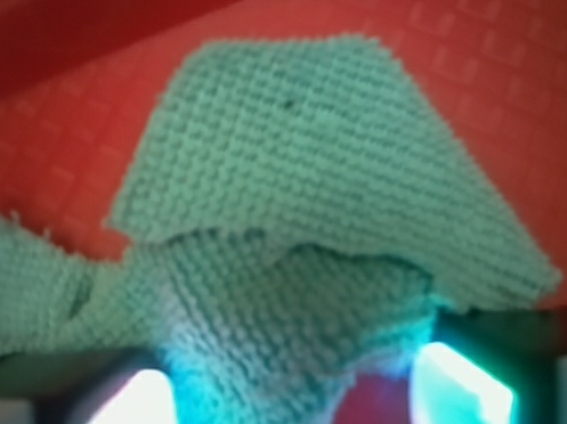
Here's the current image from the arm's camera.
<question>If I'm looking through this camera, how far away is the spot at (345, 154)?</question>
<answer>0.069 m</answer>
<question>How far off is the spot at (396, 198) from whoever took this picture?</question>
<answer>0.067 m</answer>
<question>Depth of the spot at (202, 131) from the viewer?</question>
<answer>0.072 m</answer>
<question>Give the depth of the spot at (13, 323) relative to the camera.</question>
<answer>0.068 m</answer>
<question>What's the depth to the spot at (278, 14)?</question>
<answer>0.081 m</answer>
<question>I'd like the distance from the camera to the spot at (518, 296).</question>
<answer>0.063 m</answer>
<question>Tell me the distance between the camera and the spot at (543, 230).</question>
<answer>0.071 m</answer>
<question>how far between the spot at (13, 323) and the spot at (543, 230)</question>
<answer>0.104 m</answer>
